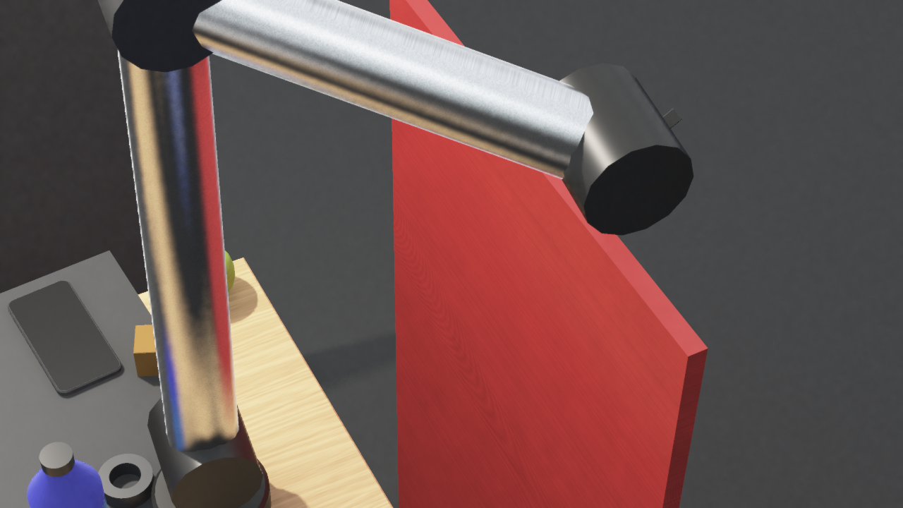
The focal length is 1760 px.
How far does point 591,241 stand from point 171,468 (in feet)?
1.471

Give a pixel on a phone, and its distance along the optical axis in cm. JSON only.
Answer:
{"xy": [64, 338], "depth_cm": 190.4}

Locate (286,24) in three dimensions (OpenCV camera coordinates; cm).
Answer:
(-11.9, -16.6, 126.8)

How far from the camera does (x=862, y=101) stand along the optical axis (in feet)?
10.343

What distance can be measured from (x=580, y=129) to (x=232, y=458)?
54.1 cm

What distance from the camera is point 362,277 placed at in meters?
2.843

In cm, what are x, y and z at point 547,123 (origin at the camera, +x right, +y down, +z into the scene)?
(7.0, -9.6, 128.6)

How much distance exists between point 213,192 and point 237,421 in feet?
1.030

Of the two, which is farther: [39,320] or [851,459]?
[851,459]

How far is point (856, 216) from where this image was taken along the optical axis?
9.688 feet

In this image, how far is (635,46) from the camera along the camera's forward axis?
3251mm

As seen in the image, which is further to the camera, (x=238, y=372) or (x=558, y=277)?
(x=238, y=372)

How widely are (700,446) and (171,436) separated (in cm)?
116.5

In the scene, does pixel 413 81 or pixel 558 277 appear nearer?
pixel 413 81

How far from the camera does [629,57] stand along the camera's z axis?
10.597ft

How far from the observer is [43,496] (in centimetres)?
160.2

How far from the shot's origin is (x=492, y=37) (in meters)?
3.266

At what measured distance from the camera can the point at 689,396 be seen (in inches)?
60.43
